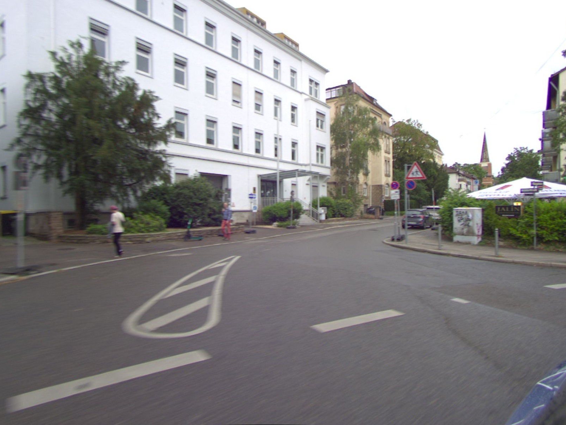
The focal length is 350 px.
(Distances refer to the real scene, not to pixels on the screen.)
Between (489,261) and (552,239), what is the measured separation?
6303mm

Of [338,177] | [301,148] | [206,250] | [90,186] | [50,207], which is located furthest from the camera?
[338,177]

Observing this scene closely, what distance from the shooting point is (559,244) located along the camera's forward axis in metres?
15.0

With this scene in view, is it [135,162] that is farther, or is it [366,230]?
[366,230]

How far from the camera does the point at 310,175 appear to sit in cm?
4015

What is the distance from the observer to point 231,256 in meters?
10.4

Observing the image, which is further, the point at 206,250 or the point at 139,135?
the point at 139,135

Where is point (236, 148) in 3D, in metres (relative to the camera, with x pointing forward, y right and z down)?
(31.13, -4.19, -5.44)

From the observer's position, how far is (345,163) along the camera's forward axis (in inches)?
1902

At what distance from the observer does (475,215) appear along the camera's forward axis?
54.0ft

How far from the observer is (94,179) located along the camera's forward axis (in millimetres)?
18117

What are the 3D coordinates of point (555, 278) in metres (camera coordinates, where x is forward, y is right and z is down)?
(8.47, 6.30, 1.46)

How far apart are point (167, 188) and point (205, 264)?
14837mm

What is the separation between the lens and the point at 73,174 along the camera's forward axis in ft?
57.0

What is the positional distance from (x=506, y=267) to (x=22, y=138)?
2251 centimetres

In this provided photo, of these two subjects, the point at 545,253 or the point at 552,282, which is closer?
the point at 552,282

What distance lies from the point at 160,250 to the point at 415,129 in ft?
205

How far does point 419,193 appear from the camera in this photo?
58537mm

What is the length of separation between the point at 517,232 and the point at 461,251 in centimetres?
525

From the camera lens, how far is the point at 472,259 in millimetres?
11561

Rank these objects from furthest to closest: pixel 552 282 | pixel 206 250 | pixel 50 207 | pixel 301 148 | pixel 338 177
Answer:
pixel 338 177, pixel 301 148, pixel 50 207, pixel 206 250, pixel 552 282

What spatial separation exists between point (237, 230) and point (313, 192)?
20993mm

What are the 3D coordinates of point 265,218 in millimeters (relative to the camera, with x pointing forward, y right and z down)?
(29132, -1439, 473)
